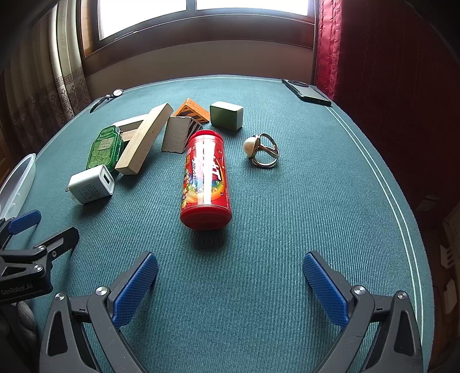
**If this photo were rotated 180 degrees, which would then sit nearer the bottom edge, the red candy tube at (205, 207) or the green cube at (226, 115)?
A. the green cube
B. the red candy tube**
A

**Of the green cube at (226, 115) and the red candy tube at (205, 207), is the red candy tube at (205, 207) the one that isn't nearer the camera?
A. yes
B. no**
B

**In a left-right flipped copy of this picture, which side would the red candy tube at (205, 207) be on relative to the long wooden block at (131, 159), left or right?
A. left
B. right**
A

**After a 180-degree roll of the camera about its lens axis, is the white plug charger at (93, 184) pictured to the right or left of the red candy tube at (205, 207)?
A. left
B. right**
B

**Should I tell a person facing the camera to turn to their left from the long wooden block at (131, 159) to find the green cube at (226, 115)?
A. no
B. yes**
B

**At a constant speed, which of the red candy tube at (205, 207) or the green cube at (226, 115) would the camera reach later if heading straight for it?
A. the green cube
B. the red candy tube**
A

